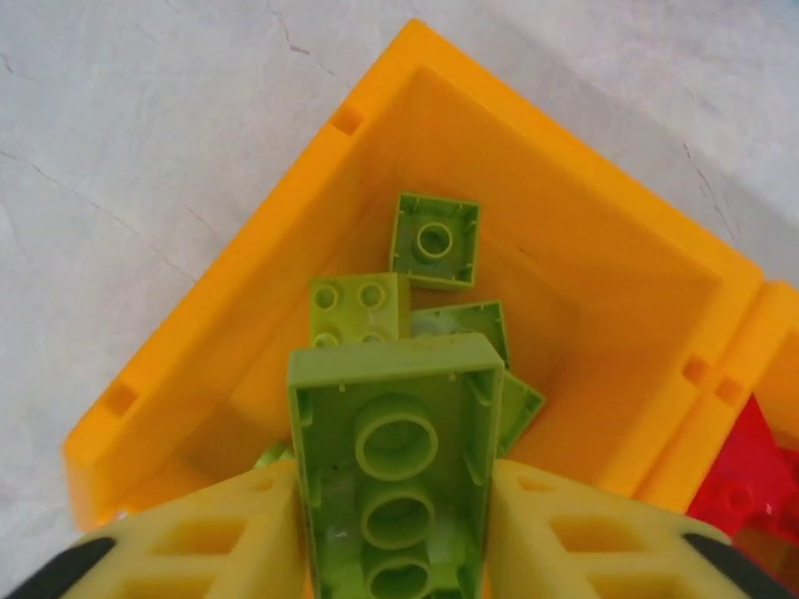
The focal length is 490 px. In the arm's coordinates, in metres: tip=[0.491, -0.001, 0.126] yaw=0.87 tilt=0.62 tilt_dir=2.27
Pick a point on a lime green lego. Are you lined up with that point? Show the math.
Lime green lego: at (433, 246)
Going straight down, the gripper lands at: (396, 486)
Error right in the picture: about 0.025 m
Error up in the picture: about 0.068 m
Picture right, in the arm's axes = (cos(yaw), sin(yaw)) = (cos(0.87), sin(0.87)) = (0.645, 0.764)
Picture up, in the arm's axes = (-sin(yaw), cos(yaw)) = (-0.764, 0.645)
Move = error right * picture right + error up * picture up = 0.025 * (0.645, 0.764) + 0.068 * (-0.764, 0.645) = (-0.036, 0.063) m
Target = tip + move = (0.491, -0.001) + (-0.036, 0.063) = (0.455, 0.062) m
Distance to move = sqrt((-0.036)^2 + 0.063^2) = 0.073 m
Lined up (within 0.02 m)? 0.073 >= 0.02, so no
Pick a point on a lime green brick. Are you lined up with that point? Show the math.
Lime green brick: at (358, 308)
Going straight down, the gripper lands at: (396, 486)
Error right in the picture: about -0.003 m
Error up in the picture: about 0.043 m
Picture right, in the arm's axes = (cos(yaw), sin(yaw)) = (cos(0.87), sin(0.87)) = (0.645, 0.764)
Picture up, in the arm's axes = (-sin(yaw), cos(yaw)) = (-0.764, 0.645)
Move = error right * picture right + error up * picture up = -0.003 * (0.645, 0.764) + 0.043 * (-0.764, 0.645) = (-0.035, 0.025) m
Target = tip + move = (0.491, -0.001) + (-0.035, 0.025) = (0.456, 0.024) m
Distance to move = sqrt((-0.035)^2 + 0.025^2) = 0.043 m
Lined up (within 0.02 m)? 0.043 >= 0.02, so no
